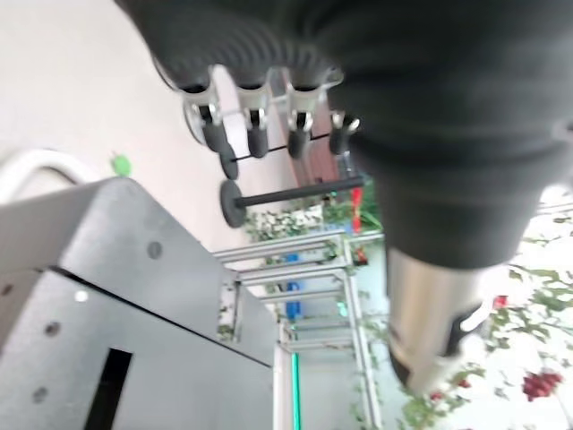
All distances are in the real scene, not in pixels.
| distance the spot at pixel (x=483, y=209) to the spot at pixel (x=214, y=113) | 12.1 centimeters |
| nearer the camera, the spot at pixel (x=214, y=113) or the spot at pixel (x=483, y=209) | The spot at pixel (x=483, y=209) |
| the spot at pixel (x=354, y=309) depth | 89.1 centimeters |
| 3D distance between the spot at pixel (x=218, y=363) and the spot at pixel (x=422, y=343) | 38.7 centimeters |
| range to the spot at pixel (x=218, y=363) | 41.7 centimeters |
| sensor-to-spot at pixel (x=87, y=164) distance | 75.6 centimeters |
